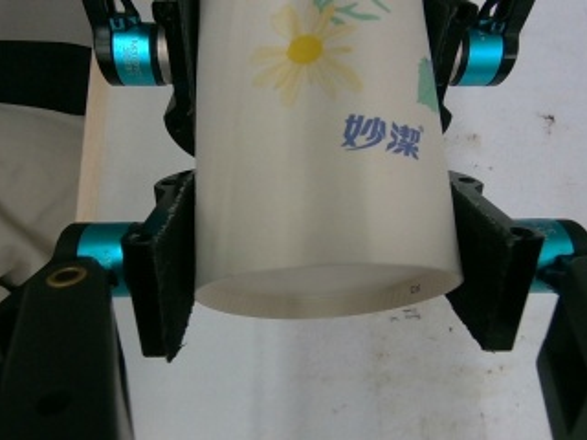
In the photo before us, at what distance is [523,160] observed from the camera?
0.231 m

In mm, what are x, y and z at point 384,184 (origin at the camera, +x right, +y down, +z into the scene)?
(15, -6, 68)

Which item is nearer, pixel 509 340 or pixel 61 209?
pixel 509 340

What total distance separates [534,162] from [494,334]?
0.188 metres

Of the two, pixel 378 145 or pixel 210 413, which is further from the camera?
pixel 210 413

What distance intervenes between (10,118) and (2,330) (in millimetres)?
373

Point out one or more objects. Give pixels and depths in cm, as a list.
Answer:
- cup (316,184): 6.6 cm

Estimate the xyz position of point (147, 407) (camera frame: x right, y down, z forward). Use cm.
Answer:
(-6.9, 8.9, 18.6)

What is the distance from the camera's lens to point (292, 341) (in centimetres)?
19.8

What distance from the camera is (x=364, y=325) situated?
20.2 centimetres

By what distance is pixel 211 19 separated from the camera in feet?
0.263

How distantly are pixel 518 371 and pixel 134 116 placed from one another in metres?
0.244

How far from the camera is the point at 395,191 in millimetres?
68

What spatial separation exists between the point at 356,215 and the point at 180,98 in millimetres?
68

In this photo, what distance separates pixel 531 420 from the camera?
196 mm

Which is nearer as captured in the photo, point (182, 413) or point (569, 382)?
point (569, 382)

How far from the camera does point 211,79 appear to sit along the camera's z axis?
0.250 feet

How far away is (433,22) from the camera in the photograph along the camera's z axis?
96 millimetres
